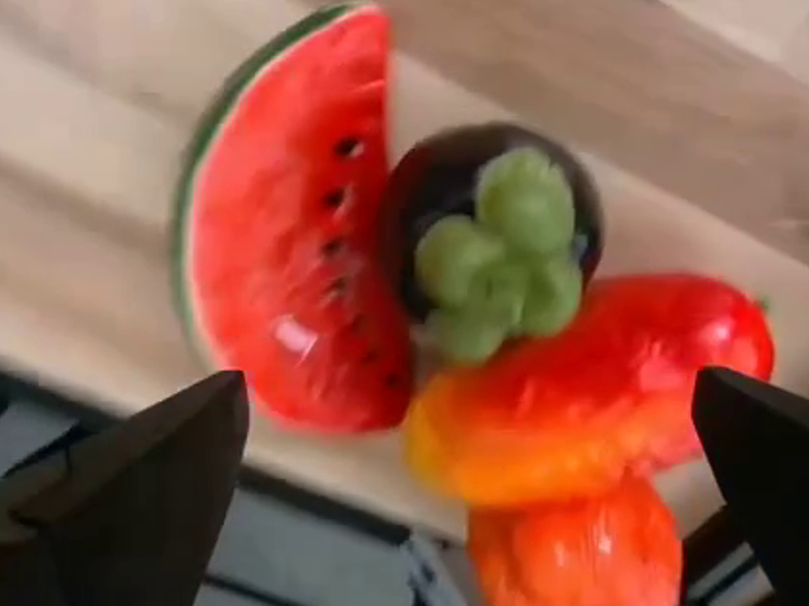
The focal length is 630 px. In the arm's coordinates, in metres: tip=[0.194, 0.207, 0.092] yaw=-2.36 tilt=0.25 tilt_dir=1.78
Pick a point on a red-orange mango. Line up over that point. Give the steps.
Red-orange mango: at (603, 392)
Going straight down, the gripper lands at: (495, 246)
Offset right in the image ≈ 0.032 m
Offset up in the image ≈ -0.039 m
Image right, in the arm's axes = (cos(yaw), sin(yaw)) = (cos(-2.36), sin(-2.36)) = (-0.710, -0.704)
Image up, in the arm's axes = (-sin(yaw), cos(yaw)) = (0.704, -0.710)
Move = offset right * image right + offset up * image up = 0.032 * (-0.710, -0.704) + (-0.039) * (0.704, -0.710) = (-0.050, 0.005) m
Target = tip + move = (0.194, 0.207) + (-0.050, 0.005) = (0.144, 0.212) m
Distance to move = sqrt((-0.050)^2 + 0.005^2) = 0.050 m
Lined up before moving (within 0.02 m)? 0.050 >= 0.02, so no
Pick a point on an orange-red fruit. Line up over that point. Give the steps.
Orange-red fruit: at (574, 556)
Going straight down, the gripper lands at: (495, 246)
Offset right in the image ≈ 0.034 m
Offset up in the image ≈ -0.112 m
Image right, in the arm's axes = (cos(yaw), sin(yaw)) = (cos(-2.36), sin(-2.36)) = (-0.710, -0.704)
Image up, in the arm's axes = (-sin(yaw), cos(yaw)) = (0.704, -0.710)
Move = offset right * image right + offset up * image up = 0.034 * (-0.710, -0.704) + (-0.112) * (0.704, -0.710) = (-0.103, 0.056) m
Target = tip + move = (0.194, 0.207) + (-0.103, 0.056) = (0.091, 0.263) m
Distance to move = sqrt((-0.103)^2 + 0.056^2) = 0.117 m
Lined up before moving (within 0.02 m)? 0.117 >= 0.02, so no
